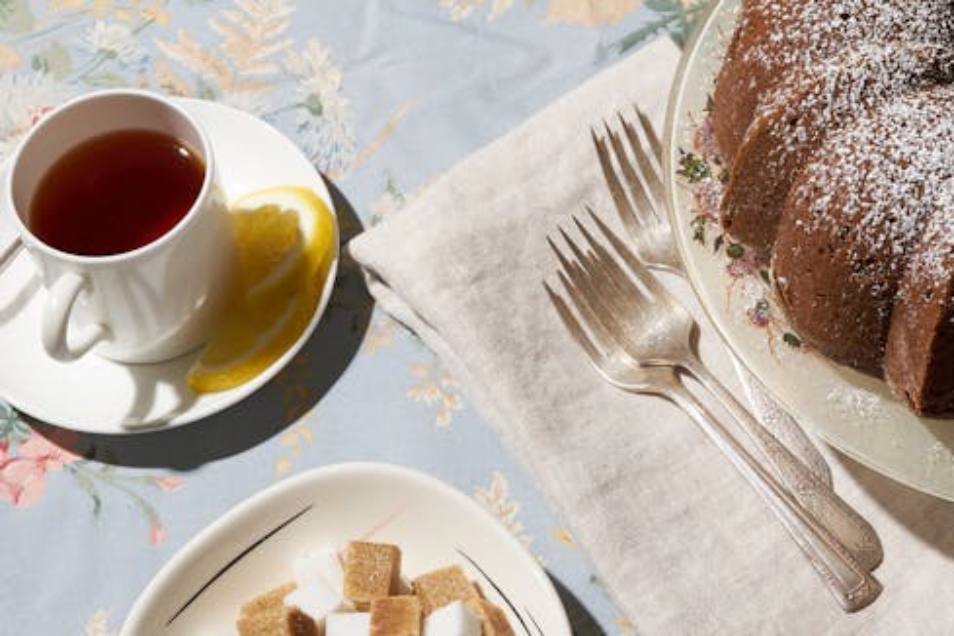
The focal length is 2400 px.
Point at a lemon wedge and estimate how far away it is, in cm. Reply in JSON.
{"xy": [268, 283], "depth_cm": 70.2}
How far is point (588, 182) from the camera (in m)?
0.73
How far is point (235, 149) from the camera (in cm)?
72.4
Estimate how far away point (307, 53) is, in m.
0.76
